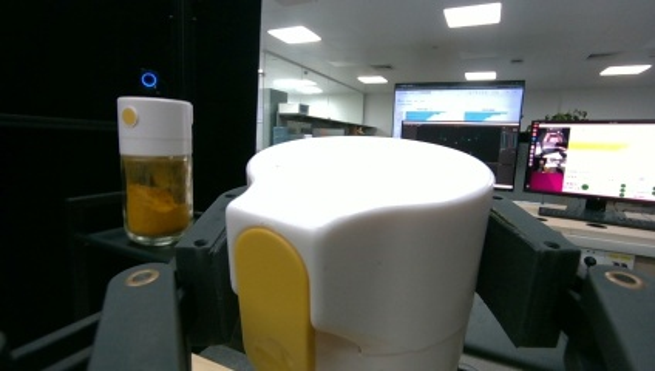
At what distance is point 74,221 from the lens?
0.935 ft

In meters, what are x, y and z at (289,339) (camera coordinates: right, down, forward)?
(-0.007, 0.028, 0.062)

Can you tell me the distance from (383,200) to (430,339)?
0.101 ft

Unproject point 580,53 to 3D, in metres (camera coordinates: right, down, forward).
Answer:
(3.079, -1.608, 4.058)

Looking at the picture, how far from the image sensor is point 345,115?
18.419 ft

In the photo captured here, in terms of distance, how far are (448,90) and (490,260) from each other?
421.5 centimetres

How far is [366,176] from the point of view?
0.230 feet

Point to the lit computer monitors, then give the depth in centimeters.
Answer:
[593,163], 140.8 centimeters

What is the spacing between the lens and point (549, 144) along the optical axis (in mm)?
1508

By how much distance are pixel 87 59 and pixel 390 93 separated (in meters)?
4.904

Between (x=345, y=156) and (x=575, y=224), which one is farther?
(x=575, y=224)

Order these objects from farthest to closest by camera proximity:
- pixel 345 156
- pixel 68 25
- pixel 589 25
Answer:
1. pixel 589 25
2. pixel 68 25
3. pixel 345 156

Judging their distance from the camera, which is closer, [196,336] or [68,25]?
[196,336]

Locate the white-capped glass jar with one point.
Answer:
(363, 255)

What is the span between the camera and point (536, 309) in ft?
0.232

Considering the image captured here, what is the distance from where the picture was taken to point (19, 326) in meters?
0.934

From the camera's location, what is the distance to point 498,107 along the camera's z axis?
3.719 m

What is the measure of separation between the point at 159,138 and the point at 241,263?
0.234 metres

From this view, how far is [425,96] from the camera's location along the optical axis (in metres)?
4.031
